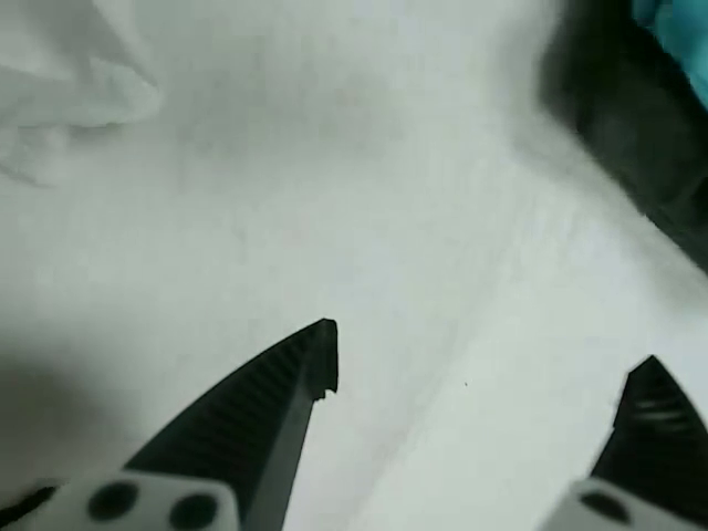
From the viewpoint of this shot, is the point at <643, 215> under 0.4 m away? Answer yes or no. yes
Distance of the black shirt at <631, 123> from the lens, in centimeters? 18.8 cm
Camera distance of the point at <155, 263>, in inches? 7.4 in
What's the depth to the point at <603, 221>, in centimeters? 22.0 cm
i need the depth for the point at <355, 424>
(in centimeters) 21.2 cm
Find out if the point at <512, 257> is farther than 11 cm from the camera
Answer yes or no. yes
